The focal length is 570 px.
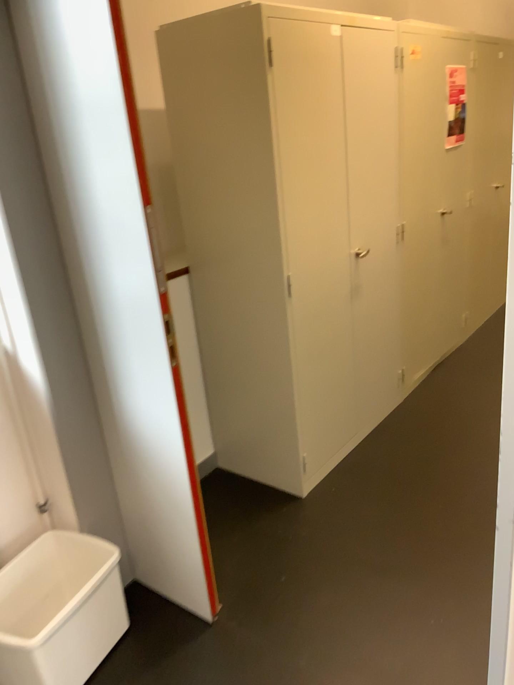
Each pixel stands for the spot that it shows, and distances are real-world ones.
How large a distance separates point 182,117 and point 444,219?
6.24 feet

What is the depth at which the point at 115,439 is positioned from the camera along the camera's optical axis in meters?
1.87

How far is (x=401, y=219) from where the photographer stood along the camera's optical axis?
2.95 m

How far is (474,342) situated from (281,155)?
2.52m

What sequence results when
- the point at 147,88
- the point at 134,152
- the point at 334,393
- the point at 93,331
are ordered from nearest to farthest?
the point at 134,152 → the point at 93,331 → the point at 147,88 → the point at 334,393

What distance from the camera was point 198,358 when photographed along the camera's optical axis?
2.54 metres

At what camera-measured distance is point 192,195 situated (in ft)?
7.40

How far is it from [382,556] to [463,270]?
7.70ft

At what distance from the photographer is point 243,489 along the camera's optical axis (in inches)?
102

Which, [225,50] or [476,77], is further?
[476,77]

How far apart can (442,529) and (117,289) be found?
155 cm

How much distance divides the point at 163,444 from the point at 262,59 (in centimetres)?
128

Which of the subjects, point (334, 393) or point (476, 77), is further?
point (476, 77)

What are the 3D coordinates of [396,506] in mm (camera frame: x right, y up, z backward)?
(582, -708, -2377)

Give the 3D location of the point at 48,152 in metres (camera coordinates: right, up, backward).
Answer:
(-0.57, 0.50, -1.56)

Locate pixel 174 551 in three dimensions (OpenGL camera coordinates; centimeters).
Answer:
(-26, -70, -185)

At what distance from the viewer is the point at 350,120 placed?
239 cm

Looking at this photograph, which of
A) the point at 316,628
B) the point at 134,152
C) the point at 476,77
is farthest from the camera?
the point at 476,77

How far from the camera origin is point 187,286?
245 cm

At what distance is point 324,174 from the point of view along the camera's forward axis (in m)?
2.26

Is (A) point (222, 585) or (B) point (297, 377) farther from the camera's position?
(B) point (297, 377)

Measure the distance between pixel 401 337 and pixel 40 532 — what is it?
2051mm

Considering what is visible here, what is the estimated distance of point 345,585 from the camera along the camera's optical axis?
78.5 inches
